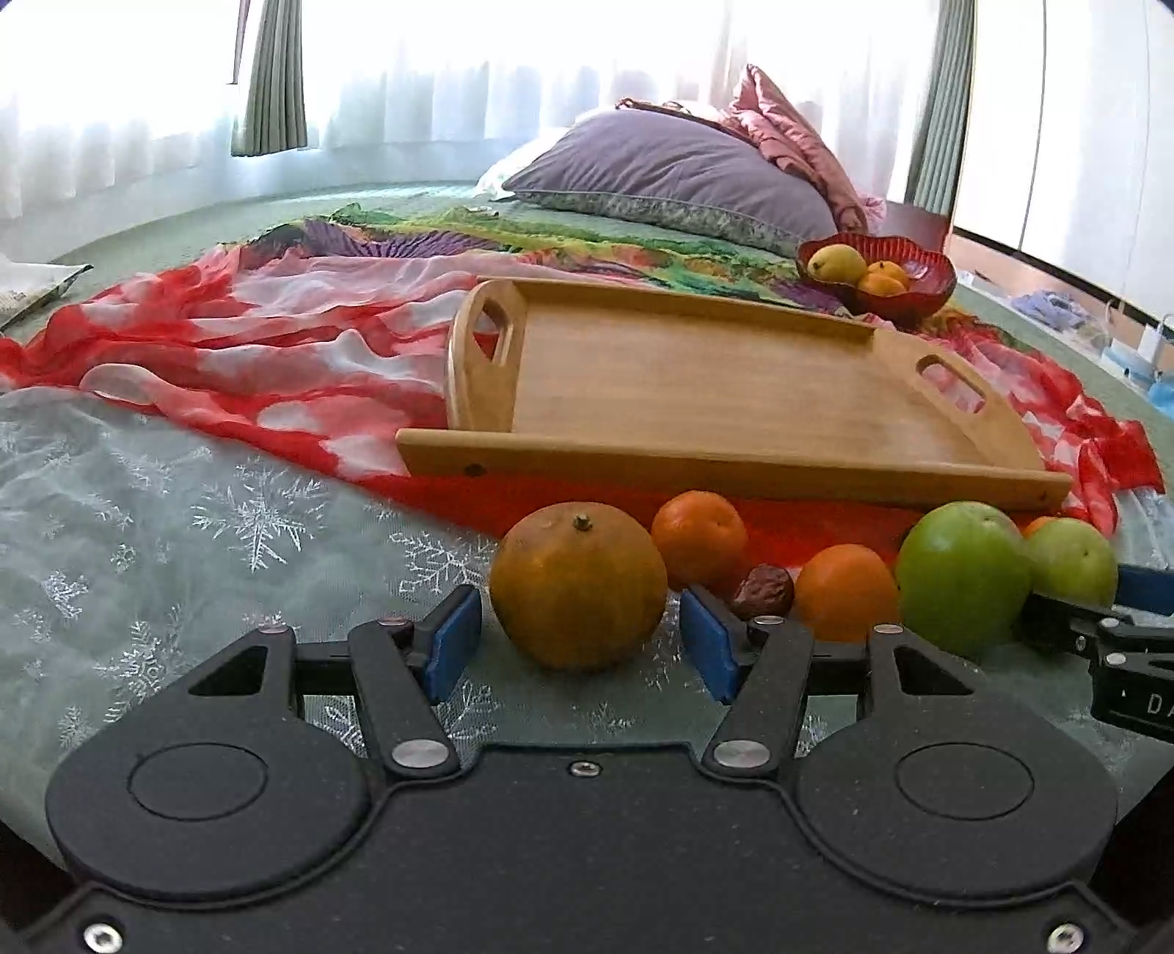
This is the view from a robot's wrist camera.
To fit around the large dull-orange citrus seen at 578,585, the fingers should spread 0.048 m.
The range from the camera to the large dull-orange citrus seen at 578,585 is 0.135 m.
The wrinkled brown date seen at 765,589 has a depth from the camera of 0.163 m.
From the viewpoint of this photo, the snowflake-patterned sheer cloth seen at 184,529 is 0.170 m away.
